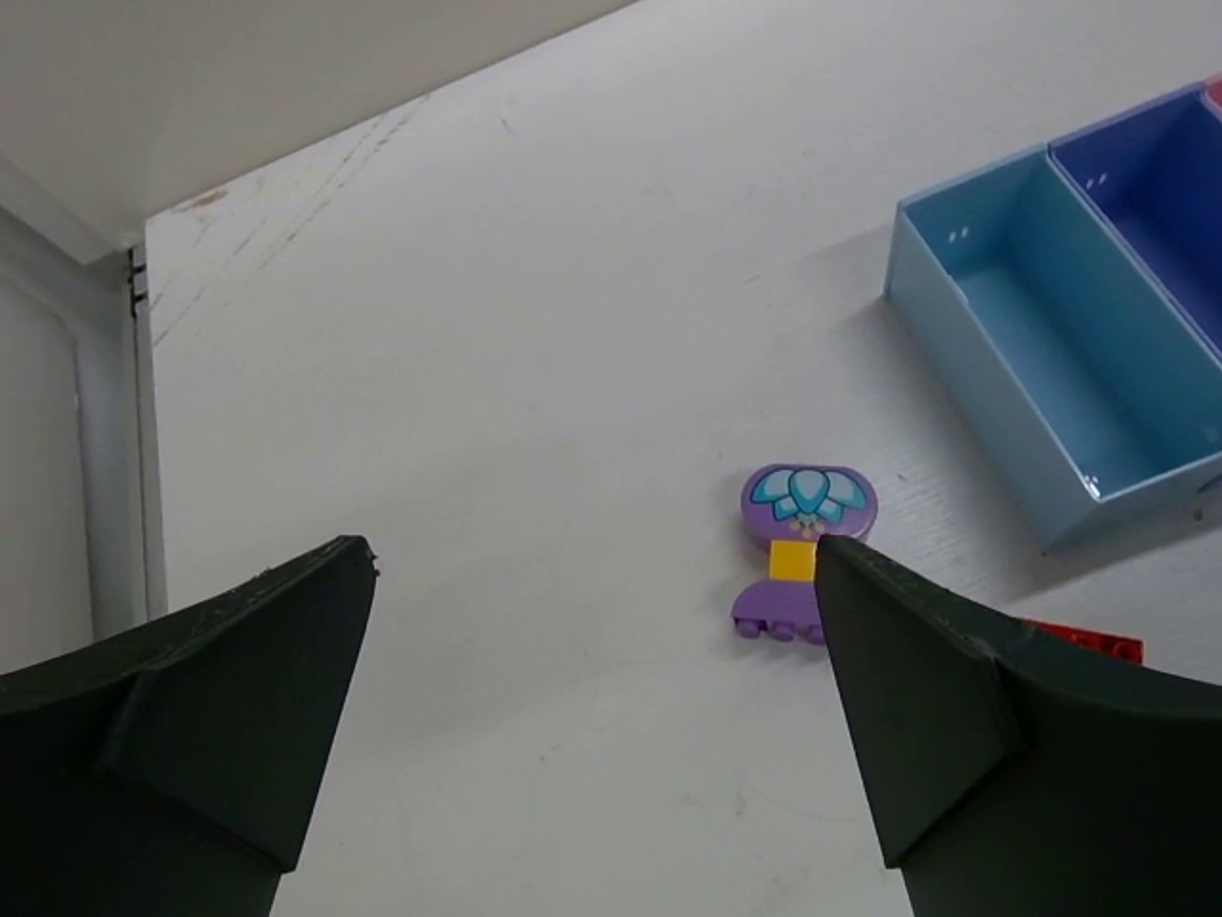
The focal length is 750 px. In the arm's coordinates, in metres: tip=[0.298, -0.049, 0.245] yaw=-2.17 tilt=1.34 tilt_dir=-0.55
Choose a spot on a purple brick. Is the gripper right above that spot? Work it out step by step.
Purple brick: pixel (772, 610)
Spot straight below the gripper: (710, 709)
Offset right in the image ≈ 0.034 m
Offset up in the image ≈ 0.038 m
Image right, in the arm's axes = (cos(yaw), sin(yaw)) = (cos(-2.17), sin(-2.17)) = (-0.564, -0.826)
Image up, in the arm's axes = (-sin(yaw), cos(yaw)) = (0.826, -0.564)
Move = offset right * image right + offset up * image up = 0.034 * (-0.564, -0.826) + 0.038 * (0.826, -0.564) = (0.012, -0.050) m
New position = tip + move = (0.298, -0.049) + (0.012, -0.050) = (0.310, -0.099) m
Distance to move = sqrt(0.012^2 + (-0.050)^2) = 0.051 m
Lined up (within 0.02 m)? 0.051 >= 0.02, so no
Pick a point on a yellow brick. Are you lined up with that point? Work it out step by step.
Yellow brick: pixel (795, 560)
Spot straight below the gripper: (710, 709)
Offset right in the image ≈ 0.046 m
Offset up in the image ≈ 0.060 m
Image right, in the arm's axes = (cos(yaw), sin(yaw)) = (cos(-2.17), sin(-2.17)) = (-0.564, -0.826)
Image up, in the arm's axes = (-sin(yaw), cos(yaw)) = (0.826, -0.564)
Move = offset right * image right + offset up * image up = 0.046 * (-0.564, -0.826) + 0.060 * (0.826, -0.564) = (0.024, -0.072) m
New position = tip + move = (0.298, -0.049) + (0.024, -0.072) = (0.322, -0.121) m
Distance to move = sqrt(0.024^2 + (-0.072)^2) = 0.076 m
Lined up (within 0.02 m)? 0.076 >= 0.02, so no
